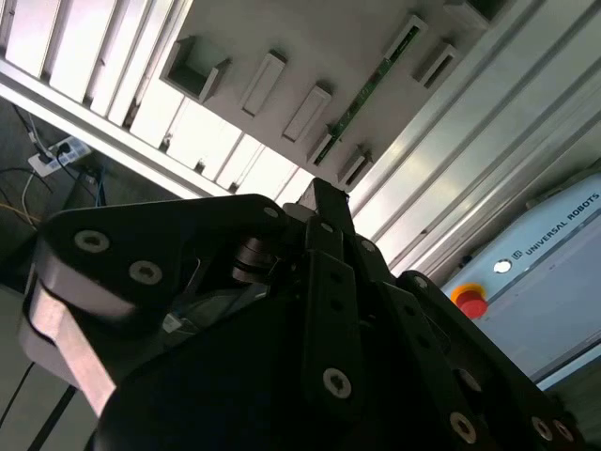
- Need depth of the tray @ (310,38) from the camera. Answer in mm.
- I'd estimate 306 millimeters.
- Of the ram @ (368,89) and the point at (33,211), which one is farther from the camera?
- Probably the point at (33,211).
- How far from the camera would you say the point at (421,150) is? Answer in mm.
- Approximately 359 millimeters.
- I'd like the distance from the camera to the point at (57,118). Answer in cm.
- The point at (57,118) sits about 35.8 centimeters away.
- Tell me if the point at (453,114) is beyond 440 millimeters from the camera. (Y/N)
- N.
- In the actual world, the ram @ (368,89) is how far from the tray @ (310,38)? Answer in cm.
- I'd say 6.5 centimeters.
